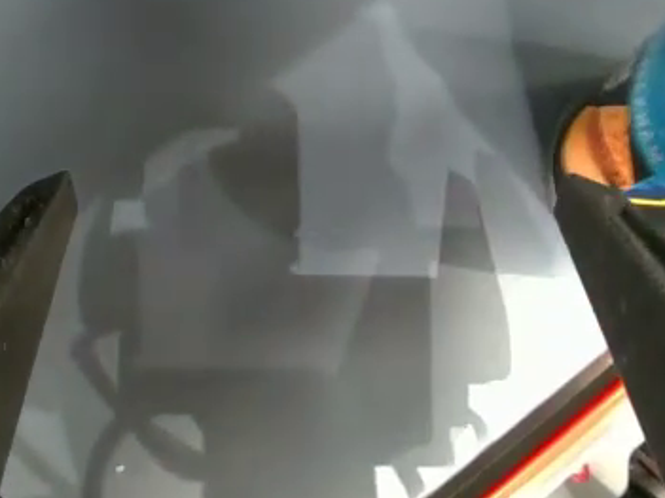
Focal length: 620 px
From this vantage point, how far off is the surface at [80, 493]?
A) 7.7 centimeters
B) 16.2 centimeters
B
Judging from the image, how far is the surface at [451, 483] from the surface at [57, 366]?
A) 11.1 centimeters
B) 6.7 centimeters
A
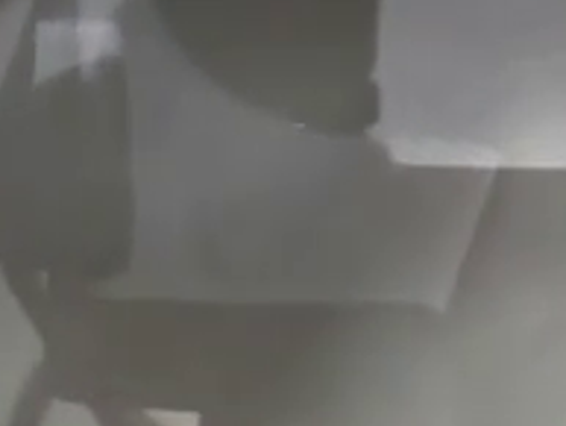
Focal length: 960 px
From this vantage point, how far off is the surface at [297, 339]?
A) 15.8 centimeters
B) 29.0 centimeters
A
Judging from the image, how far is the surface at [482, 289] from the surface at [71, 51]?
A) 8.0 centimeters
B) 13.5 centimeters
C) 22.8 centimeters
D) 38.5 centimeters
A
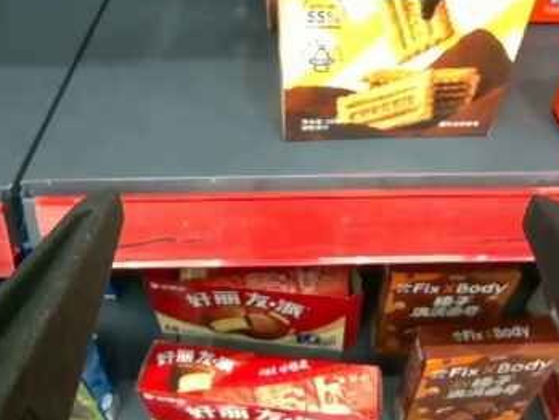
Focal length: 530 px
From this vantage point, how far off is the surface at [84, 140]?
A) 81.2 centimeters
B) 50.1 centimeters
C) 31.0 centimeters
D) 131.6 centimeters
C
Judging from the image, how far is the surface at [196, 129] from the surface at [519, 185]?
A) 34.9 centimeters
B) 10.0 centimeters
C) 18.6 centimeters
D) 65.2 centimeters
C
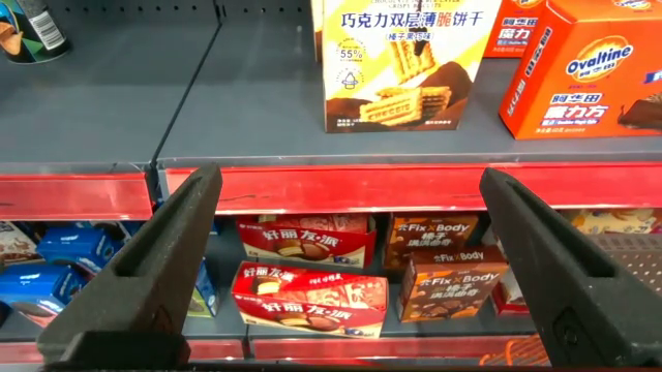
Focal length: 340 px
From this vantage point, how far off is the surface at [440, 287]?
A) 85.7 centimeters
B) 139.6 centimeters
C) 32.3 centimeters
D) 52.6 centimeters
D
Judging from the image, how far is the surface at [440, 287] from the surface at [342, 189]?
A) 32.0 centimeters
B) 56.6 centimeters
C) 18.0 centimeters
A
